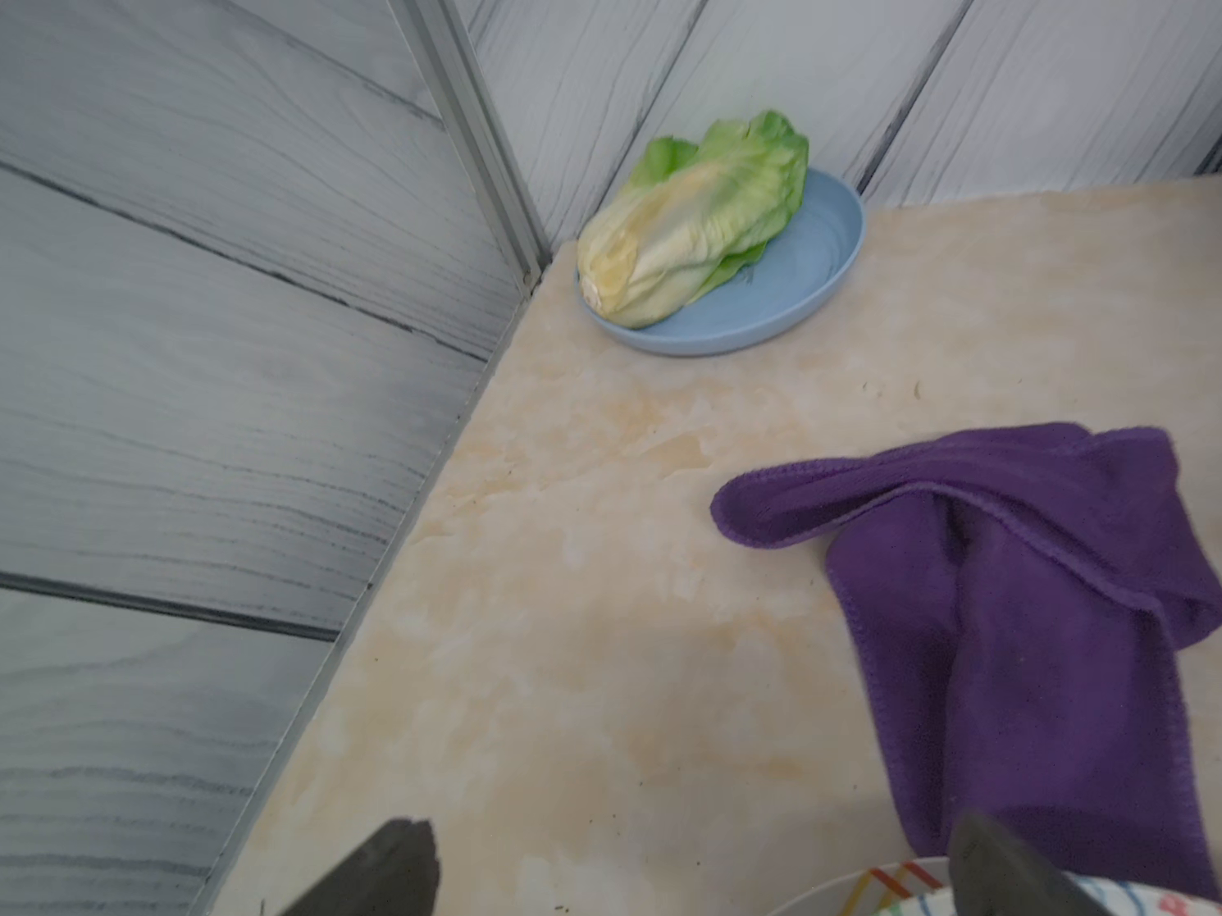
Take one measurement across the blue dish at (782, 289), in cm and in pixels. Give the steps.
True size ≈ 17.1 cm
Opposite edges: (625, 343), (865, 213)
Size in pixels = √((865 − 625)² + (343 − 213)²) = 273 px
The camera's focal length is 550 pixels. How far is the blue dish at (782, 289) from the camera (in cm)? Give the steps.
Depth = focal length × true size ÷ size in pixels = 550 × 17.1 ÷ 273 = 34.5 cm
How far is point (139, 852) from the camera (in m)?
0.246
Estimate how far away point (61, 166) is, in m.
0.220
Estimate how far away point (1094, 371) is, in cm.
27.1
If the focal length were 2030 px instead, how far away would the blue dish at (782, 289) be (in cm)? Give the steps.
Depth = focal length × true size ÷ size in pixels = 2030 × 17.1 ÷ 273 = 127.2 cm
